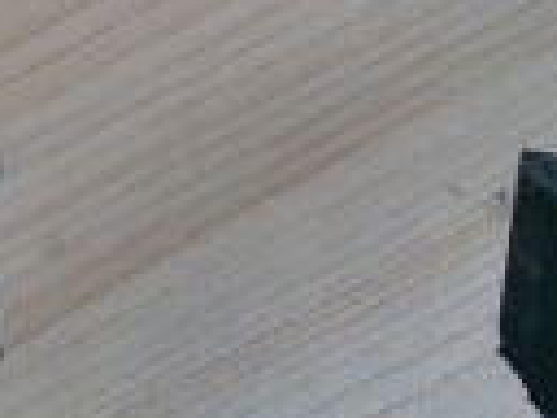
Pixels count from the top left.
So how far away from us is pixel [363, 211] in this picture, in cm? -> Somewhere near 18.7 cm.
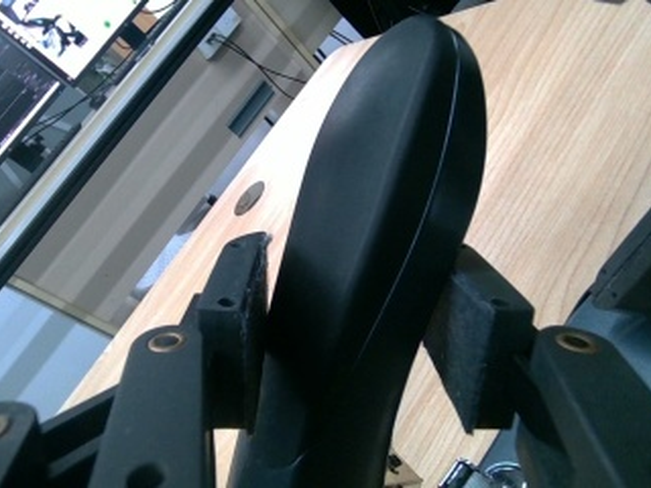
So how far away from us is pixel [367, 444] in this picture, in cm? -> Somewhere near 8.4 cm.
